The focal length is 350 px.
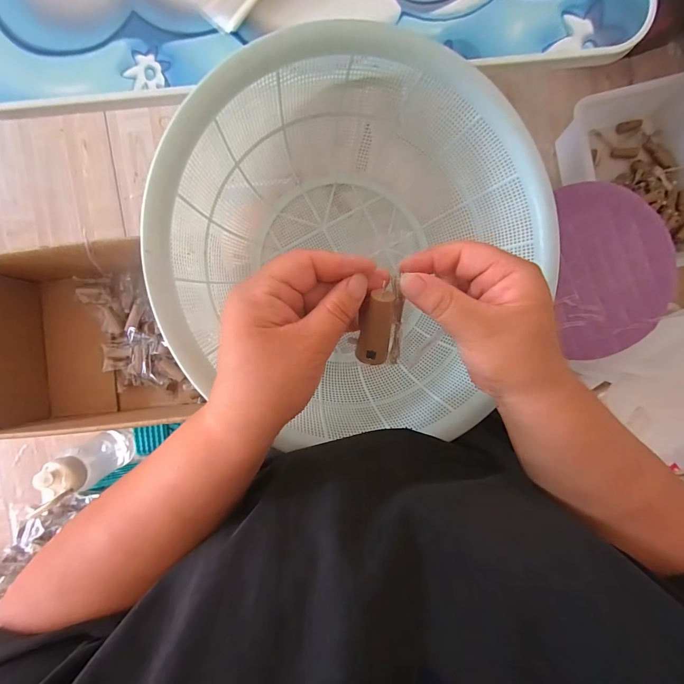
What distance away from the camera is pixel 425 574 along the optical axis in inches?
6.86

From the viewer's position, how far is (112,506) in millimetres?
214

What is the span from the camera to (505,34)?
11.39 inches

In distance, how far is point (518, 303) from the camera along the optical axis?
0.642ft

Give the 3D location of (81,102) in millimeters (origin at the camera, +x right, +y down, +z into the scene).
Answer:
(-208, -192, 278)

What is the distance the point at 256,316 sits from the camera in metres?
0.181

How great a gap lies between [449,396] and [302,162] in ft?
0.894

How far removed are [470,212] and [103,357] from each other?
2.180 ft

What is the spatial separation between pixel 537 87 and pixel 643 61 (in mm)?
334

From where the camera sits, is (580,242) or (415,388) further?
(580,242)

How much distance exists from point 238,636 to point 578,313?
24.22 inches

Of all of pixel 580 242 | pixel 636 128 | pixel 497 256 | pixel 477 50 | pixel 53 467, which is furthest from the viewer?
pixel 636 128

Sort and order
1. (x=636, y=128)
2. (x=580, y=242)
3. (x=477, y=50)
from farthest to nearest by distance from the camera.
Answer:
(x=636, y=128) > (x=580, y=242) > (x=477, y=50)

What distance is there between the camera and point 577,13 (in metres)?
0.288

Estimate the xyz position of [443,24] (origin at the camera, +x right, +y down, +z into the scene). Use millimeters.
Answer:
(83, -262, 287)

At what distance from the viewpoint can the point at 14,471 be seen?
831mm

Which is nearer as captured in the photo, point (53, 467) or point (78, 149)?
point (53, 467)

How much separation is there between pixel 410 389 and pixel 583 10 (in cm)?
35.4

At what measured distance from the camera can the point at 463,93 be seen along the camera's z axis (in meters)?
0.288

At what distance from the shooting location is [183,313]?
0.826 feet

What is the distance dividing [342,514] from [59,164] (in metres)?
1.017

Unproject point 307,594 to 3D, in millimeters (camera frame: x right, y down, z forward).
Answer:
(-16, 118, 163)
